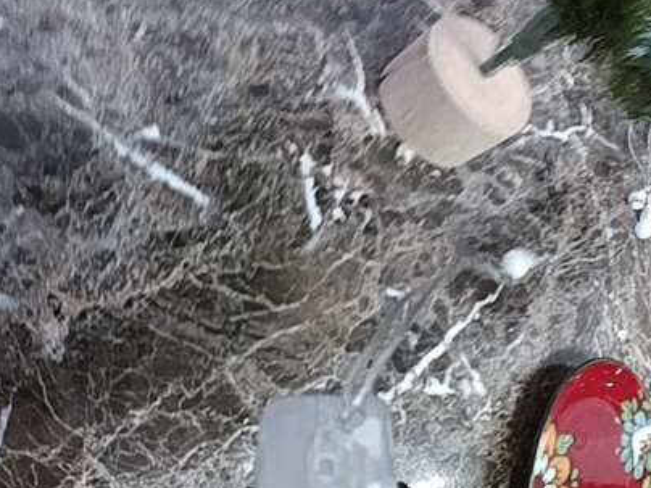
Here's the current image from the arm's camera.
### Does point (x=548, y=463) fall at a range of less than 12 centimeters from the camera? True or false?
False.

### Which one is deeper in the image, point (x=403, y=235) or point (x=129, y=153)?
Point (x=403, y=235).

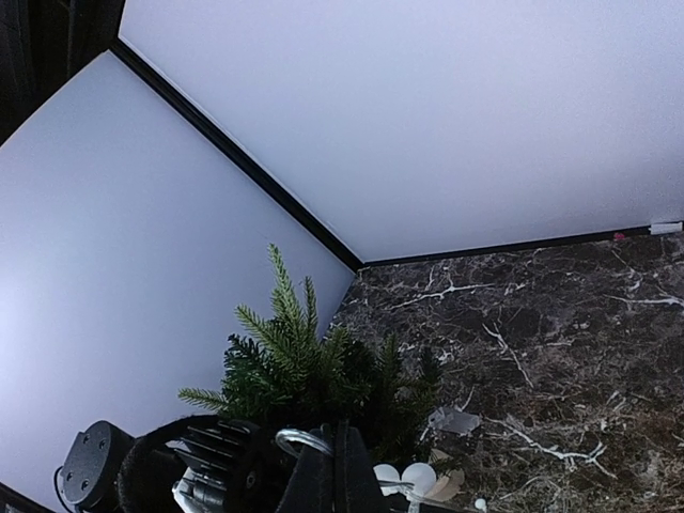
### Does point (x=397, y=81) fall at a range of less than 30 centimeters from the camera? True or false?
False.

### Which one is deeper in the image, point (x=249, y=454) or point (x=55, y=373)?
Point (x=55, y=373).

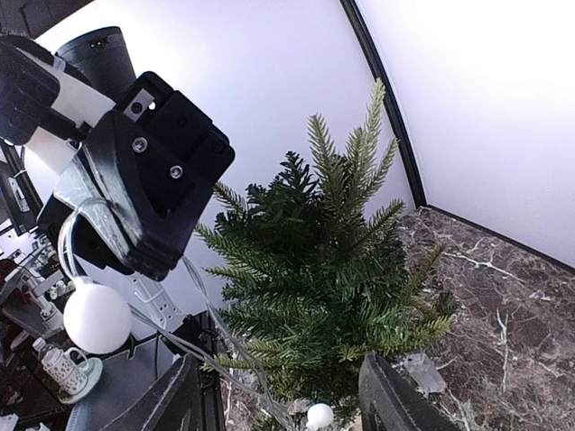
### Does point (x=472, y=158) fall at a range of less than 40 centimeters from the camera? True or false?
False.

### Which one is deeper in the image, point (x=298, y=379) or point (x=437, y=135)?
Point (x=437, y=135).

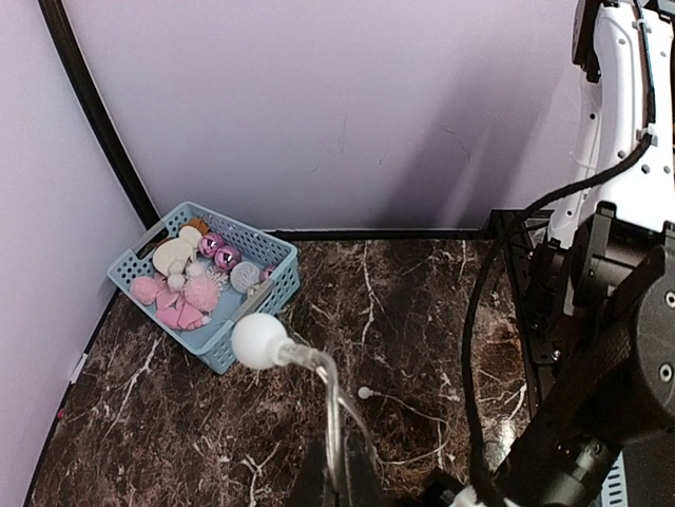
### Does point (x=283, y=342) fall at a range of less than 18 centimeters from the camera? True or false?
True.

### Which one is deeper in the image, point (x=566, y=387) or point (x=466, y=248)?
Point (x=466, y=248).

